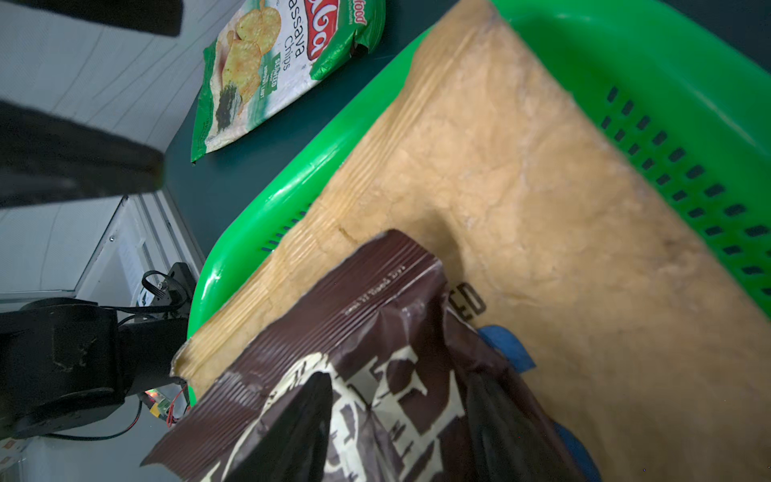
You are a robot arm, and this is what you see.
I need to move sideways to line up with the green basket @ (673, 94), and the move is nine centimetres to the right.
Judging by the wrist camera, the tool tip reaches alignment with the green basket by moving up.
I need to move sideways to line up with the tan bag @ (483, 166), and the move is three centimetres to the right.
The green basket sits nine centimetres from the camera.
